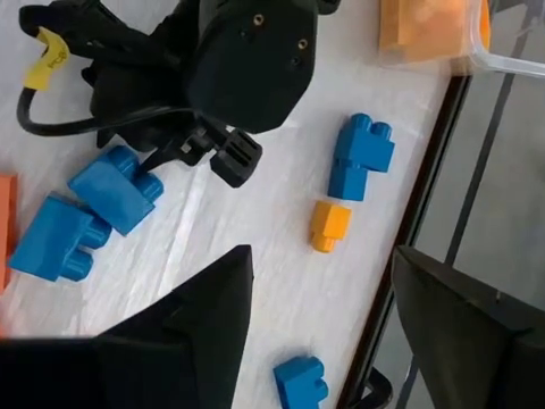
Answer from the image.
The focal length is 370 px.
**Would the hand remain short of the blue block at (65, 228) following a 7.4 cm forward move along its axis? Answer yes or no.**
Yes

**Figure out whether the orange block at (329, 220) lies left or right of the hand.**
Should be right.

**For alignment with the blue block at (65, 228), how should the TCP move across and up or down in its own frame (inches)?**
Move the gripper 7.6 in to the left and 2.8 in down.

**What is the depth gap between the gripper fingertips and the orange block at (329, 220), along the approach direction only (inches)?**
11.7 in in the pointing direction.

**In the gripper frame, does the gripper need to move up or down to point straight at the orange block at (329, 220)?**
It's down in the gripper's frame.

